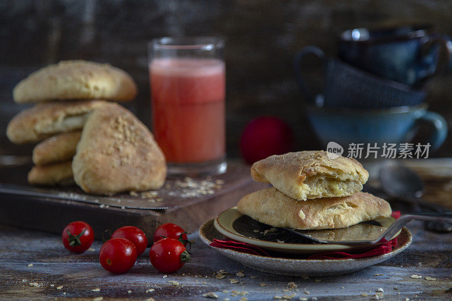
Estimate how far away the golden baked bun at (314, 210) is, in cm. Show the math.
Endpoints: (236, 206), (391, 213)
Actual span ≈ 11.3 cm
Span in the image = √((391 − 236)² + (213 − 206)²) = 155 px
Focal length ≈ 970 px
Distance = focal length × actual span ÷ span in the image = 970 × 11.3 ÷ 155 = 70.7 cm
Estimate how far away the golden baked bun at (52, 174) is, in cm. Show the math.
Endpoints: (27, 178), (72, 171)
Actual span ≈ 3.9 cm
Span in the image = √((72 − 27)² + (178 − 171)²) = 46 px
Distance = focal length × actual span ÷ span in the image = 970 × 3.9 ÷ 46 = 82.2 cm
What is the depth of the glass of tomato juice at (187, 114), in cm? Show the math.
Endpoints: (185, 37), (188, 175)
Actual span ≈ 12.6 cm
Span in the image = √((188 − 185)² + (175 − 37)²) = 138 px
Distance = focal length × actual span ÷ span in the image = 970 × 12.6 ÷ 138 = 88.6 cm
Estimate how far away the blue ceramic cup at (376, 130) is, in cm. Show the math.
Endpoints: (309, 122), (448, 128)
Actual span ≈ 13.1 cm
Span in the image = √((448 − 309)² + (128 − 122)²) = 139 px
Distance = focal length × actual span ÷ span in the image = 970 × 13.1 ÷ 139 = 91.4 cm
